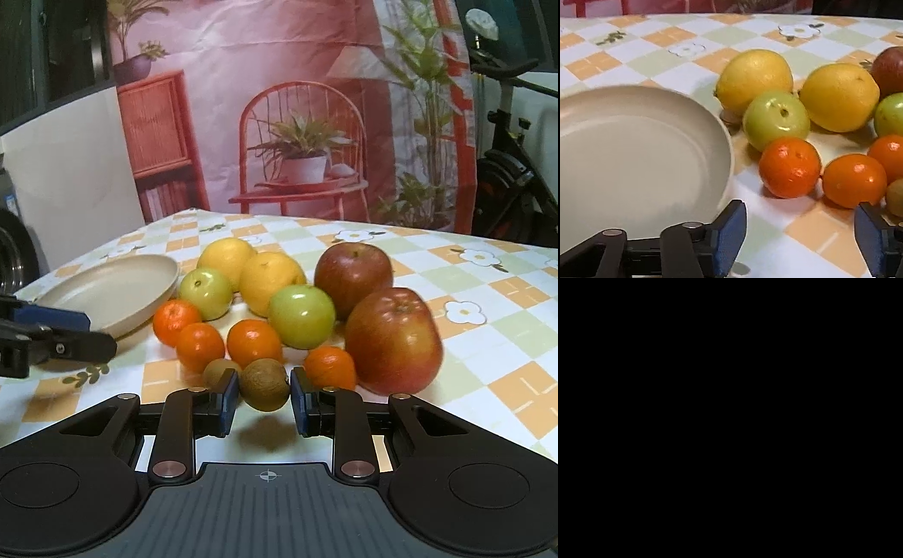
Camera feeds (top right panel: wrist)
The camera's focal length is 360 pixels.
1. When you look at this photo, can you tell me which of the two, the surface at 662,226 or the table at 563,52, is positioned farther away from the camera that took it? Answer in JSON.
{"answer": "table at 563,52"}
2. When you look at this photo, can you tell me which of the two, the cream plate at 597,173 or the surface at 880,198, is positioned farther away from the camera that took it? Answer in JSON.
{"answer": "cream plate at 597,173"}
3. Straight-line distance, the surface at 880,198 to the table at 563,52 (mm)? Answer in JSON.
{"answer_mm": 416}
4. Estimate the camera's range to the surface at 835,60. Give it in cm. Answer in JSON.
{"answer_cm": 39.7}
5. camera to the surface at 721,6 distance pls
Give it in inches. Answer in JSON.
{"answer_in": 43.2}
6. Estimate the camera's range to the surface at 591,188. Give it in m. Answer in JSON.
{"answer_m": 0.243}
